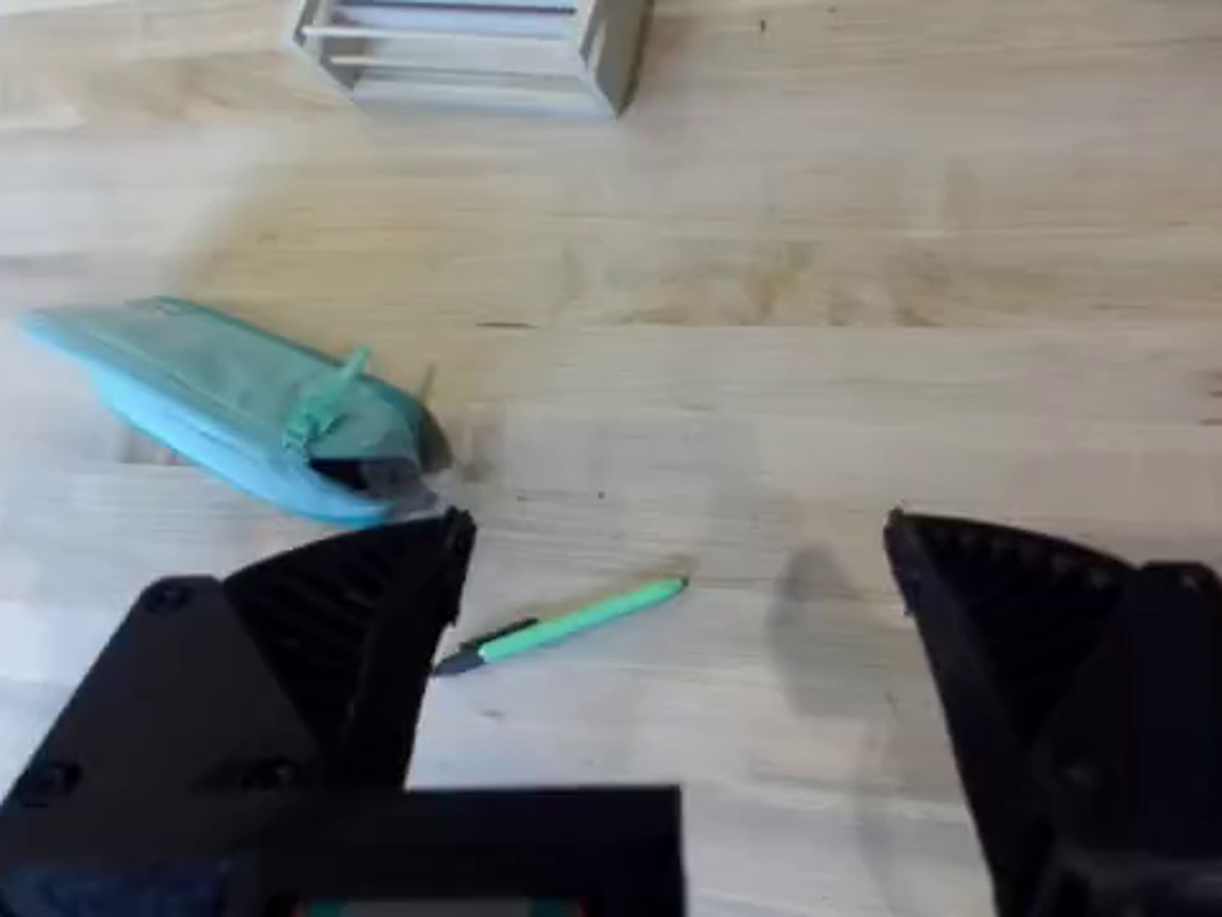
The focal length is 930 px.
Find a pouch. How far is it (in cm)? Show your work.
Pixel: (278, 416)
Opposite edges: (79, 362), (417, 456)
Size in the image = √((417 - 79)² + (456 - 362)²) = 351 px
Actual size ≈ 17.6 cm
Distance = focal length × actual size / size in the image = 930 × 17.6 / 351 = 46.6 cm
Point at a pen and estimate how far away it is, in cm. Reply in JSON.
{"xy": [525, 635], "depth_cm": 48.6}
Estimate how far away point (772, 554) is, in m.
0.464
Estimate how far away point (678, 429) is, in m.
0.488
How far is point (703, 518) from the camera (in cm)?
47.6
